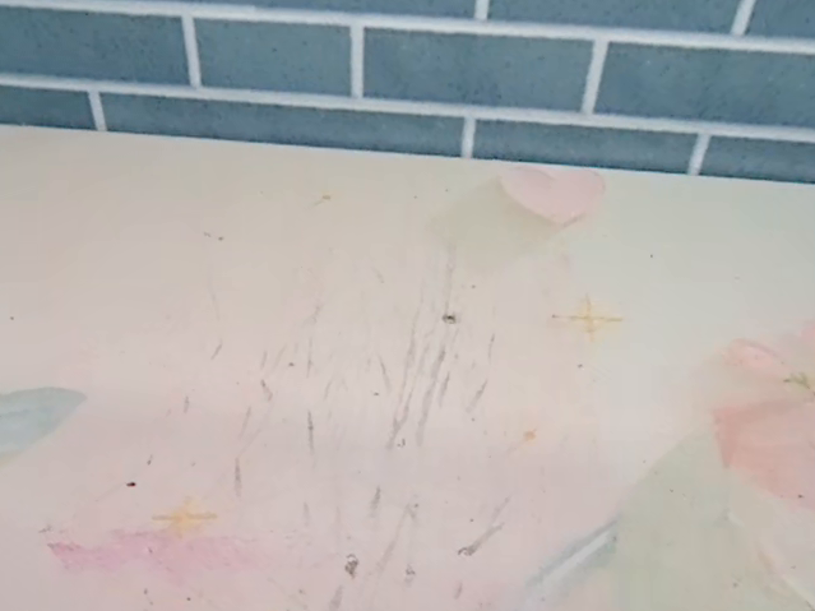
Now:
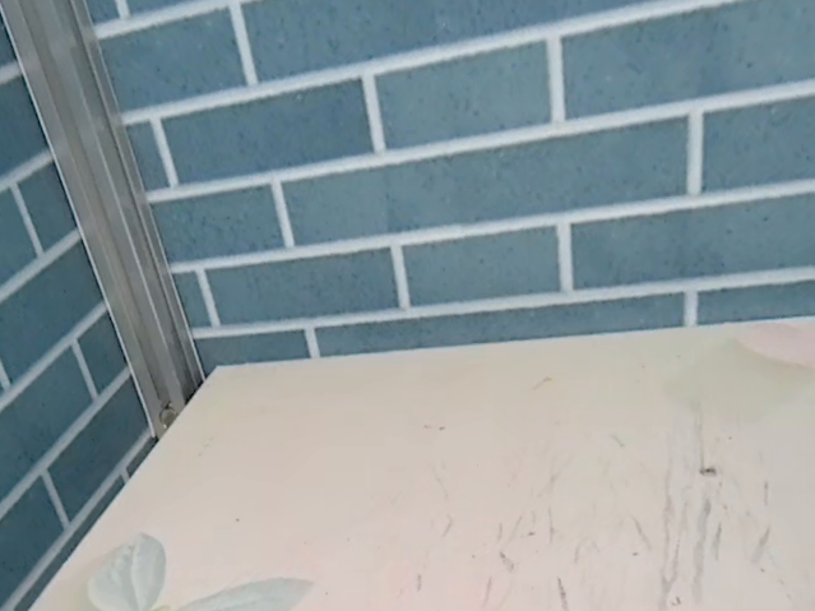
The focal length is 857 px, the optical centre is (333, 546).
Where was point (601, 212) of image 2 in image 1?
[393, 20]
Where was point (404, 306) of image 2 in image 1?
[195, 85]
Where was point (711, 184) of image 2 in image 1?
[496, 12]
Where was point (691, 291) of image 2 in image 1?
[470, 118]
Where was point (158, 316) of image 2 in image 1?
out of view
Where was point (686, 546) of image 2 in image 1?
[420, 391]
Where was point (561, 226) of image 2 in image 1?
[355, 28]
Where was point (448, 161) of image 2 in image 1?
out of view
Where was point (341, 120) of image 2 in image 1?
out of view
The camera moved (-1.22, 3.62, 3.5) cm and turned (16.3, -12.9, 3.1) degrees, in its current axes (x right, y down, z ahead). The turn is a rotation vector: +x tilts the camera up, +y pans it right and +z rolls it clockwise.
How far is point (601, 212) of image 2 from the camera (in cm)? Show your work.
In image 1: (393, 20)
Lens distortion: small, but non-square pixels can throw off triangulation
Depth by eye ≈ 43.8 cm
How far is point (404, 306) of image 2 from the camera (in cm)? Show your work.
In image 1: (195, 85)
Lens distortion: small, but non-square pixels can throw off triangulation
Depth by eye ≈ 50.0 cm
